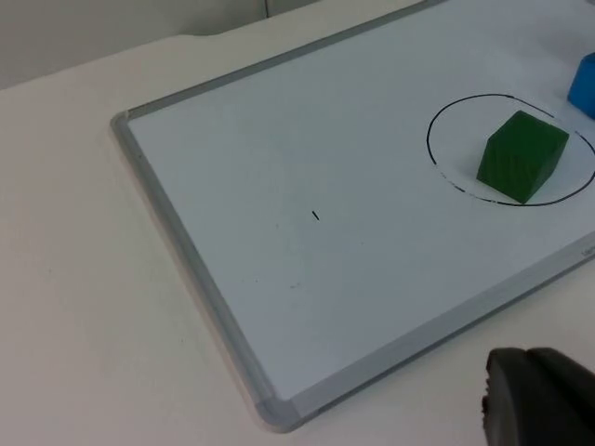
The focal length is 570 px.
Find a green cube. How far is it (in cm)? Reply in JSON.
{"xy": [523, 152], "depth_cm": 47.0}
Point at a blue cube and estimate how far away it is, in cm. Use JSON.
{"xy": [581, 97], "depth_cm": 57.0}
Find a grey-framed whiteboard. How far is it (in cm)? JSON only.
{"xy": [337, 232], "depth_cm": 49.0}
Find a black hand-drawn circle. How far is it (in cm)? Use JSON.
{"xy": [488, 95], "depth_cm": 59.6}
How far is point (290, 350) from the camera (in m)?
0.422
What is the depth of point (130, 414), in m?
0.400
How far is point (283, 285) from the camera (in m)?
0.459
